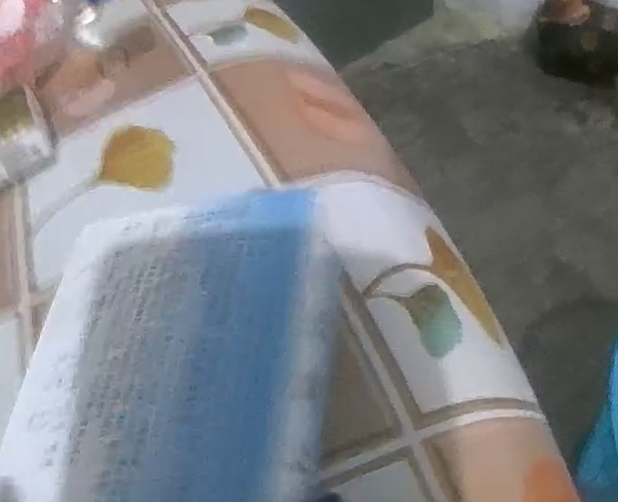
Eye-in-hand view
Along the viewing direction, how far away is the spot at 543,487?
4.7in.
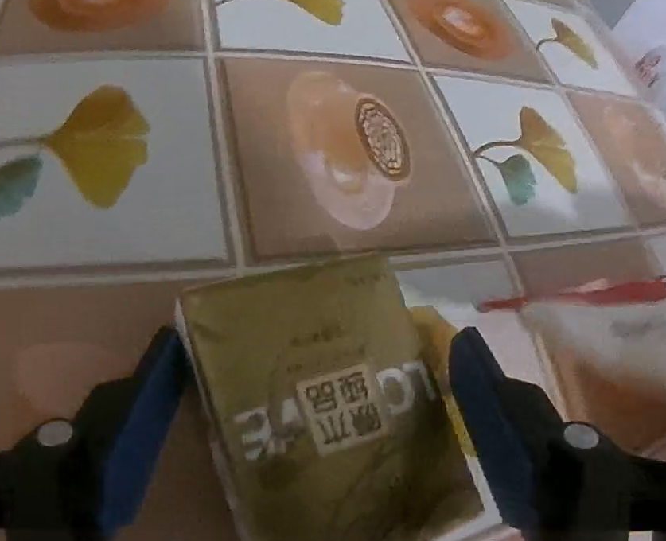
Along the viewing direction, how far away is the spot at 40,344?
4.5in.
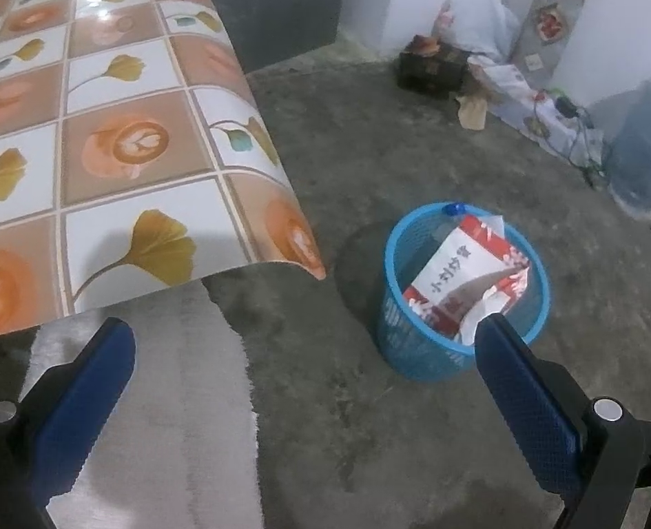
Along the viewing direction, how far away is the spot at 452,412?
25.3in.
